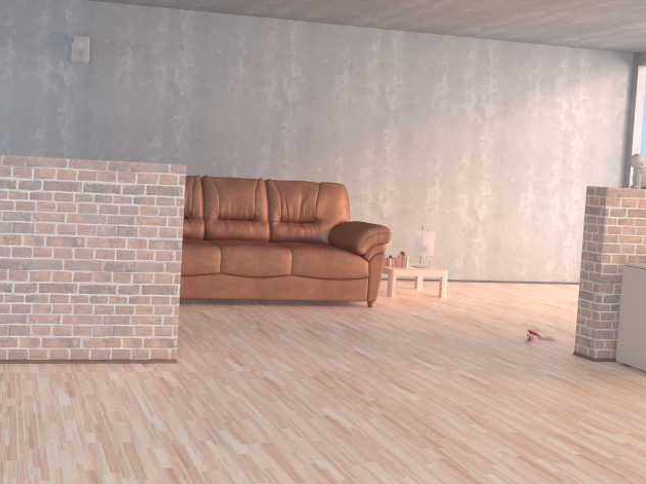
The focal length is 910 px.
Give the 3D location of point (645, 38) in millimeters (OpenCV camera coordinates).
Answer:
(3037, -1931, 8868)

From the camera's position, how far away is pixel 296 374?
188 inches

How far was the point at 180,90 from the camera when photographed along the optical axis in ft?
27.3

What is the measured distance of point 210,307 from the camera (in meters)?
6.75

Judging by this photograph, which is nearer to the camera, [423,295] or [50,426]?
[50,426]

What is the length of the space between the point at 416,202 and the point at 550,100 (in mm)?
1825

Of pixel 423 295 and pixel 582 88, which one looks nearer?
pixel 423 295

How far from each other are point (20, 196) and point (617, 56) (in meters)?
7.28

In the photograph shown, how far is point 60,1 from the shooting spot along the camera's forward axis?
7896 mm

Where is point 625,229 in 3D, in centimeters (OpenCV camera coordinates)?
(182, -8, 569)

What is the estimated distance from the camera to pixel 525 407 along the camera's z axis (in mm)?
4438

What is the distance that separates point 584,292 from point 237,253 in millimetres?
2503

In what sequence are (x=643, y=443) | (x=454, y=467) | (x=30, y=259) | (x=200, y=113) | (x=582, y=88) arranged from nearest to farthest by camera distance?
1. (x=454, y=467)
2. (x=643, y=443)
3. (x=30, y=259)
4. (x=200, y=113)
5. (x=582, y=88)

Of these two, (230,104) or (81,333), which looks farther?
(230,104)

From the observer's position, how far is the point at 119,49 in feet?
26.6

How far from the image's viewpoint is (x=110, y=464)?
317cm

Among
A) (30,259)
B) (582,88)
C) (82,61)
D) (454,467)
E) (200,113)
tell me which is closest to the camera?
(454,467)

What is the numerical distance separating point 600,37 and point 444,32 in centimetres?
146

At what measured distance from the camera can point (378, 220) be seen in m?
9.11

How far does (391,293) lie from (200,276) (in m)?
1.94

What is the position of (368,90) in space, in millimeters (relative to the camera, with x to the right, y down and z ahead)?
(443, -1480, 8954)

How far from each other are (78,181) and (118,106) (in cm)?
376

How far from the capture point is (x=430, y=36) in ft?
29.9
